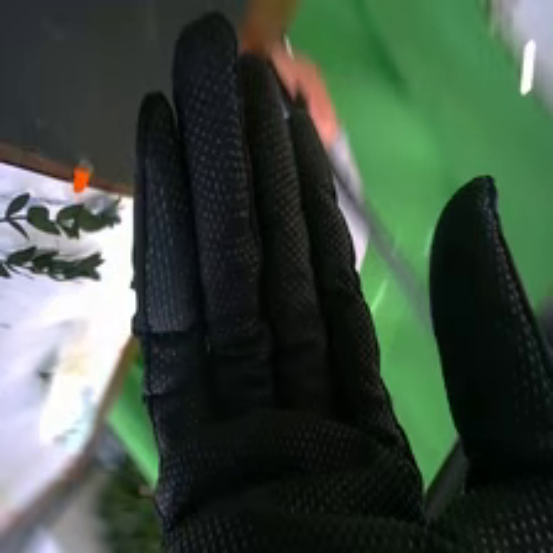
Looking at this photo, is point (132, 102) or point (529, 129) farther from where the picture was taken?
point (529, 129)

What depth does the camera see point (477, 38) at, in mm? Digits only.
1083

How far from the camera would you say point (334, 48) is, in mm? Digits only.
1011

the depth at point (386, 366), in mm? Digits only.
1331

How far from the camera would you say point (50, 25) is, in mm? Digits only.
150

